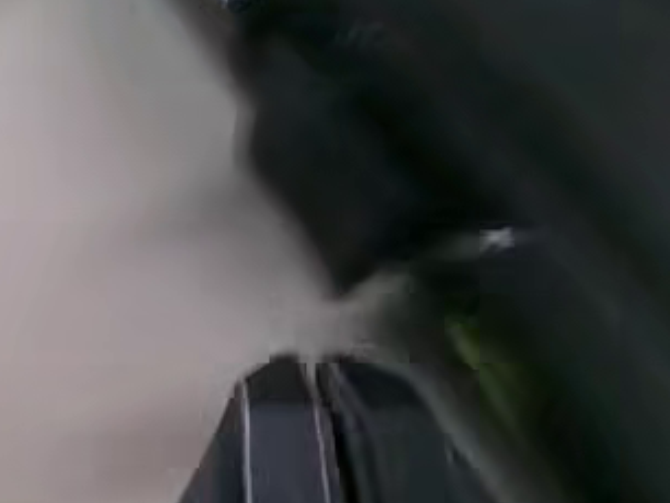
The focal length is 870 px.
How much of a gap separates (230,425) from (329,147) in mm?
50

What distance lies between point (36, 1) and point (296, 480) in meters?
0.135

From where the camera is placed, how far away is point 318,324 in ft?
0.433

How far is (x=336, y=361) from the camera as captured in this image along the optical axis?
86mm

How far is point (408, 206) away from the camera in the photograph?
108 millimetres

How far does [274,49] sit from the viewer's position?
120 millimetres

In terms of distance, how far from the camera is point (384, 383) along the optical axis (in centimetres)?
8.1

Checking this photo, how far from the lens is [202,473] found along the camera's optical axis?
7.0cm

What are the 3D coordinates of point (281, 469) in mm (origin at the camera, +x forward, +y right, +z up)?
(68, -4, -17)

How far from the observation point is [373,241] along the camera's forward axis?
11.0 cm

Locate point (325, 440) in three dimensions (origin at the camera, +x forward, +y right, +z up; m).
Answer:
(0.072, -0.001, -0.016)

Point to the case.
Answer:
(526, 134)

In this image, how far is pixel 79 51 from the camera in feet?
0.535

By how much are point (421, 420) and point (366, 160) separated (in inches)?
1.74
